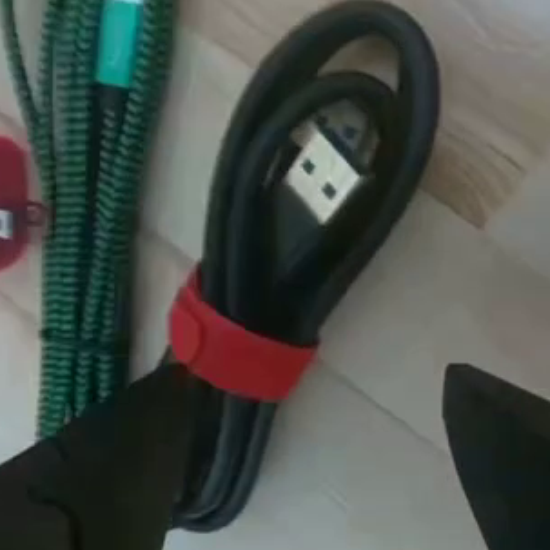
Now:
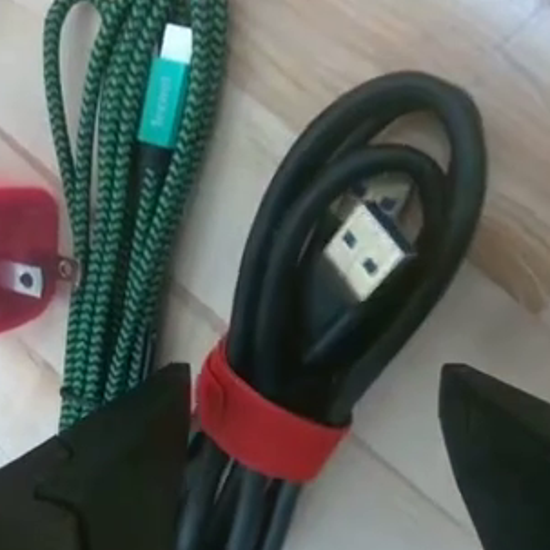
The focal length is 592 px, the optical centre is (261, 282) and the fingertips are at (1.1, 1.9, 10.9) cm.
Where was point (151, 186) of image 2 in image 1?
[112, 126]
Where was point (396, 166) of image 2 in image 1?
[352, 92]
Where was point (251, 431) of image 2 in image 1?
[227, 358]
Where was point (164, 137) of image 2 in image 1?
[121, 77]
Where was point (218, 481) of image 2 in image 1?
[201, 410]
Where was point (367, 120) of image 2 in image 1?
[322, 47]
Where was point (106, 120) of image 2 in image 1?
[63, 64]
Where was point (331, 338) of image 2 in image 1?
[297, 262]
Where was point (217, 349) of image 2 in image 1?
[189, 283]
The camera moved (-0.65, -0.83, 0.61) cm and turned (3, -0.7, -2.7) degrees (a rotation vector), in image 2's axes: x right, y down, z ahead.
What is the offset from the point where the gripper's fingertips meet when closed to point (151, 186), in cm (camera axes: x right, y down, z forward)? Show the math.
Match in image 1: (112, 126)
Lens distortion: small
Without the rotation = (112, 126) rotated by (-3, 0.7, 2.7) degrees = (128, 153)
Disparity in y = 153 - 186 = -33 px
Pixels from centre = 153 - 282 = -129 px
Depth = (focal length × move down - pixels from centre × move ahead) / disparity = (592 × (-0.83) - (-129) × 0.61) / (-33) = (-491.36 - (-78.69)) / (-33) = -412.67 / (-33) = 12.5 cm
Right of the camera = (x - centre x) × depth / focal length = (151 - 261) × 12.5 / 592 = -2.3 cm
Down from the camera = (y - centre y) × depth / focal length = (186 - 282) × 12.5 / 592 = -2.0 cm
From the fingertips = (right, down, depth) - fingertips = (-2.3, -2.0, 12.5) - (1.1, 1.9, 10.9) = (-3.4, -3.9, 1.6) cm
Between the fingers? no
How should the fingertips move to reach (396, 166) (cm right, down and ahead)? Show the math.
Match in image 1: (352, 92)
Lens distortion: small
Without the rotation = (352, 92) rotated by (-3, 0.7, 2.7) degrees = (366, 130)
Disparity in y = 130 - 166 = -36 px
Pixels from centre = 130 - 282 = -152 px
Depth = (focal length × move down - pixels from centre × move ahead) / disparity = (592 × (-0.83) - (-152) × 0.61) / (-36) = (-491.36 - (-92.72)) / (-36) = -398.64 / (-36) = 11.1 cm
Right of the camera = (x - centre x) × depth / focal length = (396 - 261) × 11.1 / 592 = 2.5 cm
Down from the camera = (y - centre y) × depth / focal length = (166 - 282) × 11.1 / 592 = -2.2 cm
From the fingertips = (right, down, depth) - fingertips = (2.5, -2.2, 11.1) - (1.1, 1.9, 10.9) = (1.4, -4.1, 0.2) cm
Between the fingers? no
